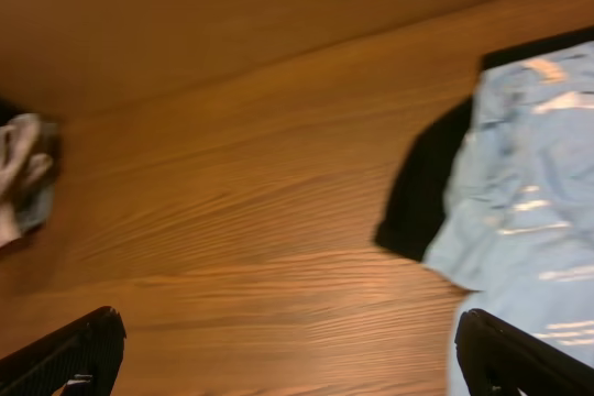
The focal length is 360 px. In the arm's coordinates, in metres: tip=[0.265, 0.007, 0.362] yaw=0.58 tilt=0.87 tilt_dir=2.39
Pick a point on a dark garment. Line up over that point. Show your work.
Dark garment: at (414, 219)
Where the gripper would land: (374, 345)
Gap right in the image ≈ 0.064 m
Gap up in the image ≈ 0.151 m
Image right, in the arm's axes = (cos(yaw), sin(yaw)) = (cos(0.58), sin(0.58)) = (0.836, 0.548)
Image up, in the arm's axes = (-sin(yaw), cos(yaw)) = (-0.548, 0.836)
Move = gap right × image right + gap up × image up = 0.064 × (0.836, 0.548) + 0.151 × (-0.548, 0.836) = (-0.029, 0.161) m
New position = tip + move = (0.265, 0.007) + (-0.029, 0.161) = (0.236, 0.168) m
Distance to move = √((-0.029)² + 0.161²) = 0.164 m
Lined up already (within 0.02 m)? 0.164 ≥ 0.02, so no
